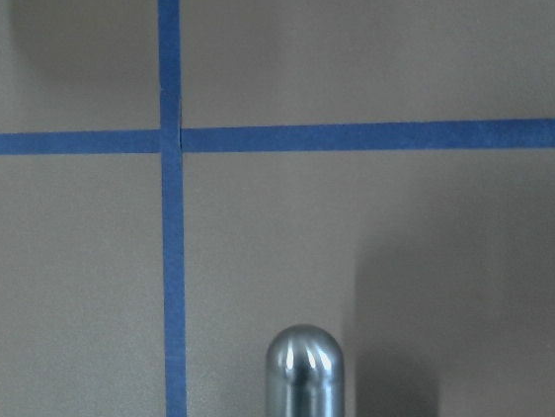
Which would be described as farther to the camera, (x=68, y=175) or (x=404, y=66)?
(x=68, y=175)

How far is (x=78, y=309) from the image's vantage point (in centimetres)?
20.9

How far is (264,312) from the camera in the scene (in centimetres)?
18.6

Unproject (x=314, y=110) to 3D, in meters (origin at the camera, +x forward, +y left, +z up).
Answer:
(0.173, -0.014, 0.037)

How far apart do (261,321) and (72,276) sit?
0.299 feet

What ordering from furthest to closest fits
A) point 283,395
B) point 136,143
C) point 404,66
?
point 136,143, point 404,66, point 283,395

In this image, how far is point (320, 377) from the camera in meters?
0.136

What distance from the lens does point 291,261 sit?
0.180 metres

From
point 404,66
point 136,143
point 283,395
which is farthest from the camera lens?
point 136,143

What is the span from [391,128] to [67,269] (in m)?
0.154

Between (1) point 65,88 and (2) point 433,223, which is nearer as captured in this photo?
(2) point 433,223

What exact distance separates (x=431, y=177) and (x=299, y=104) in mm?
55

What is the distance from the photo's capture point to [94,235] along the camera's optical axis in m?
0.203

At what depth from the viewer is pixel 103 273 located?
0.204 meters

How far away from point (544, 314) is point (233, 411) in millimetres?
125

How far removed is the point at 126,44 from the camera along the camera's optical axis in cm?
19.1

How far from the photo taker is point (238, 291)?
188mm

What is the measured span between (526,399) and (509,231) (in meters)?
0.060

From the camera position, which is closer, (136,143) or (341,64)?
(341,64)

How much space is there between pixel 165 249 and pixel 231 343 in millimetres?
48

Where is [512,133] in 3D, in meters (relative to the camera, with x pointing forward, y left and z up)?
(0.156, -0.079, 0.025)

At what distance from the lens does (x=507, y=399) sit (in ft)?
0.538

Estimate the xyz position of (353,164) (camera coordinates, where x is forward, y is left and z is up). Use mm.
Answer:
(171, -28, 16)
